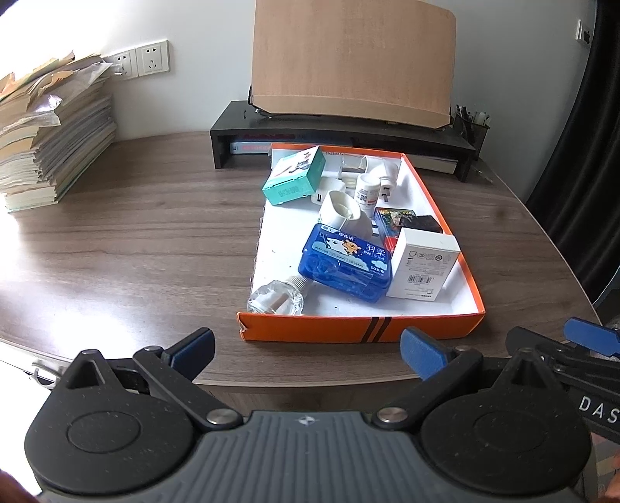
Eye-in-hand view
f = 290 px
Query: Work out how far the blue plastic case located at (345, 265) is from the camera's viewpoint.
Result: 26.5 cm
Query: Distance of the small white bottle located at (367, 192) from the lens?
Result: 35.8 cm
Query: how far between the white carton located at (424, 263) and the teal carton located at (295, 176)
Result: 20.0 cm
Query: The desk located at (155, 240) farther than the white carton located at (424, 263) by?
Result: 8.6 cm
